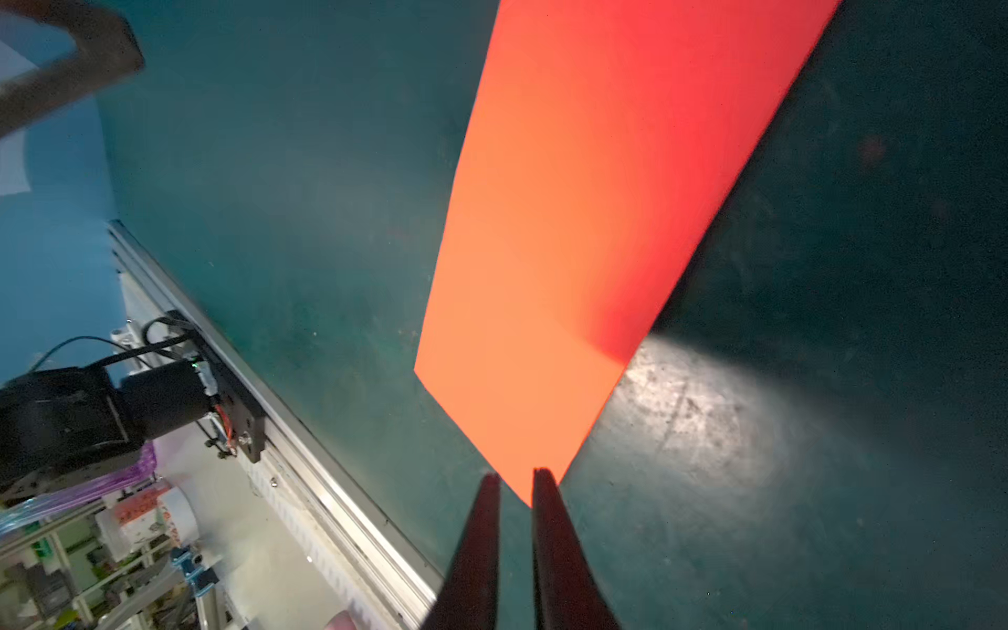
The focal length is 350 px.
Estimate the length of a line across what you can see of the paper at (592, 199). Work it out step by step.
Physical size ≈ 9.6 cm
Opposite edges: (468, 127), (690, 256)
Size in the image = sqrt((690 - 468)^2 + (256 - 127)^2) = 257 px
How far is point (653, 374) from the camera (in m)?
0.129
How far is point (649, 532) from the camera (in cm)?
14.4
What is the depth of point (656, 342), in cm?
12.6
